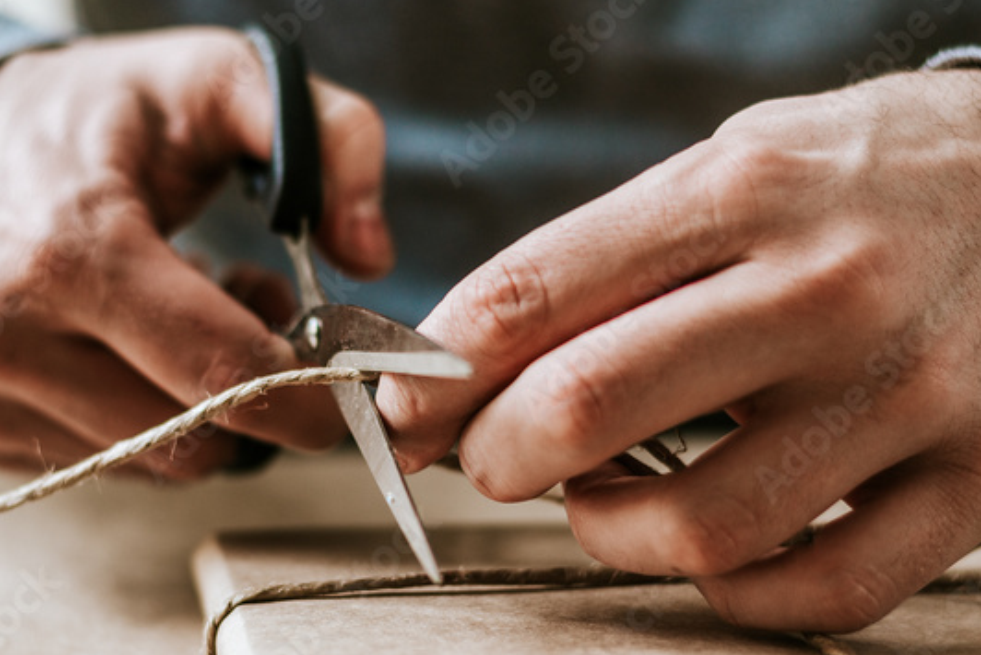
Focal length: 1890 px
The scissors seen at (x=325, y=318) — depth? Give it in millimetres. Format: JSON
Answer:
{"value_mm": 382}
